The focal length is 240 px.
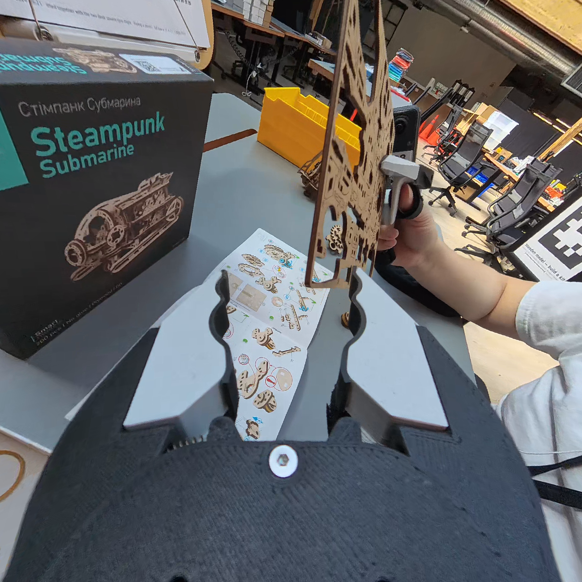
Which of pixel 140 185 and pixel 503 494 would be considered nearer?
pixel 503 494

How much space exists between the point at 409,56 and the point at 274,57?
10.269 feet

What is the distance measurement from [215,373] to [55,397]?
18.0 cm

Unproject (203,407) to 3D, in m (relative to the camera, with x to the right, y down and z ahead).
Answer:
(-0.024, 0.032, 0.066)

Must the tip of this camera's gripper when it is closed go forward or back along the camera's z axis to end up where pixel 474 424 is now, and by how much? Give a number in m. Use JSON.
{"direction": "back", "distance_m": 0.093}

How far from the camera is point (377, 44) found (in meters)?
0.16

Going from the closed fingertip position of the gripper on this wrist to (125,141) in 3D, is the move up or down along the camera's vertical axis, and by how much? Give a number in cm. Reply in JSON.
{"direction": "up", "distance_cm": 7.8}

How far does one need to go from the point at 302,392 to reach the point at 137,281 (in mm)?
202

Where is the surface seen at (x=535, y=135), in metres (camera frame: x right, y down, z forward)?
(4.775, -3.042, 4.763)

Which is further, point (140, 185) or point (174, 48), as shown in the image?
point (174, 48)

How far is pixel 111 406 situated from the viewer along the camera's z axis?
0.213ft

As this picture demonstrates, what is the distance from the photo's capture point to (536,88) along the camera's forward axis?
4881 mm

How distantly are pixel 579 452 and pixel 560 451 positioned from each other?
1.6 centimetres

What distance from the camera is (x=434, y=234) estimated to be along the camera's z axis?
1.052 ft

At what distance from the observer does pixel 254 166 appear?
1.653 feet

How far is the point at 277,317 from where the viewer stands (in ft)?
0.94

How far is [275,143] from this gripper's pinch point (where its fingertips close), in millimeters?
542

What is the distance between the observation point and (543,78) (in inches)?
189.10

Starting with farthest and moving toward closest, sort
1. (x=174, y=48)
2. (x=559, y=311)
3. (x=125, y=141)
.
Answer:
(x=559, y=311), (x=174, y=48), (x=125, y=141)

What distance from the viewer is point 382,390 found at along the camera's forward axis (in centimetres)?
6.8

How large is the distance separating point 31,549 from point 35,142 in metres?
0.15

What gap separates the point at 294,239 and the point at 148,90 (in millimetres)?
277

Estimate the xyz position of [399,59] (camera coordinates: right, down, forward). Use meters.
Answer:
(2.180, -4.661, 4.911)

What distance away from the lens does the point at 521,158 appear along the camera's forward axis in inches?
191.07

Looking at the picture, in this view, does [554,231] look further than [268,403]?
Yes

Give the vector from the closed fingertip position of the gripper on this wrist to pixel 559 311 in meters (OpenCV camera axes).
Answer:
(0.387, 0.044, 0.199)

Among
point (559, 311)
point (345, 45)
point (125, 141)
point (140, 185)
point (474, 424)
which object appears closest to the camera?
point (474, 424)
